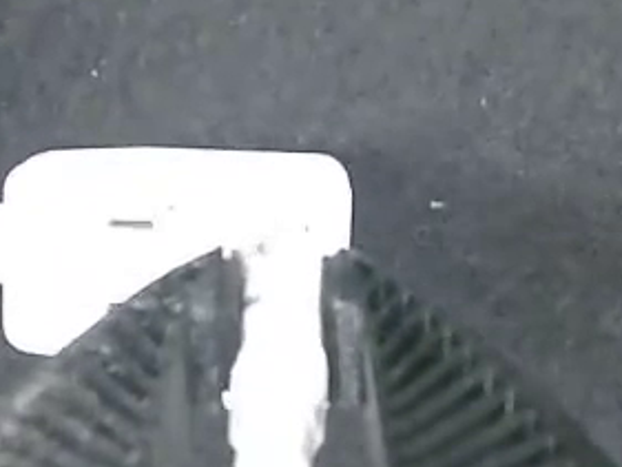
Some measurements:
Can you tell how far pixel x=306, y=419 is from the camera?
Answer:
about 124 millimeters
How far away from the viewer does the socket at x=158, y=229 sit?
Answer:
about 143 millimeters
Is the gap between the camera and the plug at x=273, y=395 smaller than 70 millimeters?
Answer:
nope
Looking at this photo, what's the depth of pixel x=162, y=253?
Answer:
about 143 millimeters
